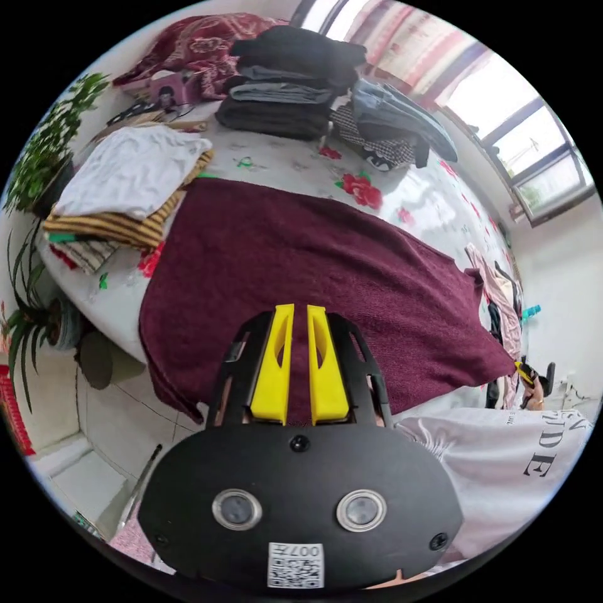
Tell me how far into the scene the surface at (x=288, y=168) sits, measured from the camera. The surface at (x=288, y=168) sits about 38.3 cm away.
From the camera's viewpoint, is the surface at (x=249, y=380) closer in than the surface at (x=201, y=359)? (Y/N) Y
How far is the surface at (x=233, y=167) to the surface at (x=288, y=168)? roughly 14.4 cm
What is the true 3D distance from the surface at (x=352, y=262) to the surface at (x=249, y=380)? ~32.9 cm
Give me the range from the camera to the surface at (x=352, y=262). 35.1 cm, roughly.
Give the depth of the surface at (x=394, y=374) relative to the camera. 32.4 cm.
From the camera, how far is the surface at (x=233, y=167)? Roughly 34.0 cm.
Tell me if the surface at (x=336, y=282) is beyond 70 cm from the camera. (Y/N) N
